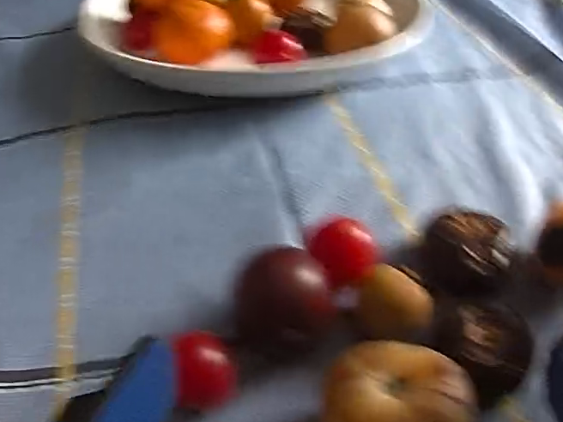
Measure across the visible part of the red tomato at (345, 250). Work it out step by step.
Physical size ≈ 2.6 cm
Endpoints: (325, 221), (363, 276)
Apparent size = √((363 - 325)² + (276 - 221)²) = 67 px
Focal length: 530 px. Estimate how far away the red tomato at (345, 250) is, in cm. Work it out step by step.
Distance = focal length · physical size / apparent size = 530 · 2.6 / 67 = 20.6 cm
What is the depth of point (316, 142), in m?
0.290
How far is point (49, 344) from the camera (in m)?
0.177
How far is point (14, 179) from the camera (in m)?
0.243
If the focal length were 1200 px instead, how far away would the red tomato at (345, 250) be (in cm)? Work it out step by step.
Distance = focal length · physical size / apparent size = 1200 · 2.6 / 67 = 46.6 cm
